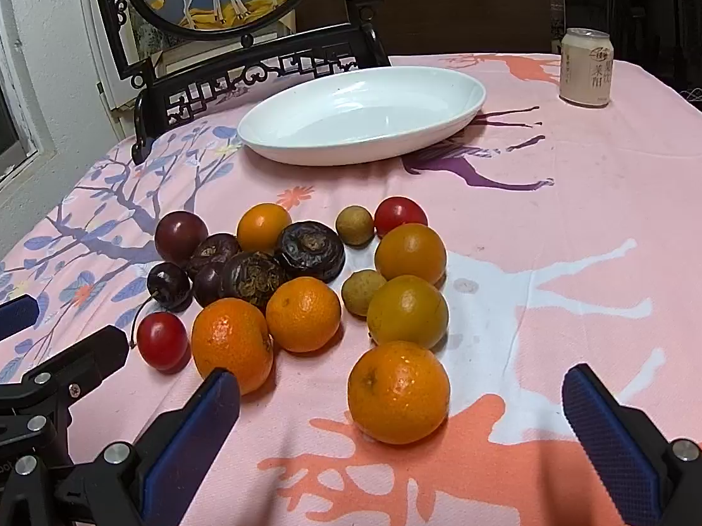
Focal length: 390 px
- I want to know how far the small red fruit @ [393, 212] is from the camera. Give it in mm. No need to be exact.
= 235
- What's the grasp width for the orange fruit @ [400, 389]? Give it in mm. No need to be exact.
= 39
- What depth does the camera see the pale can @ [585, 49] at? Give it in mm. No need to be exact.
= 358
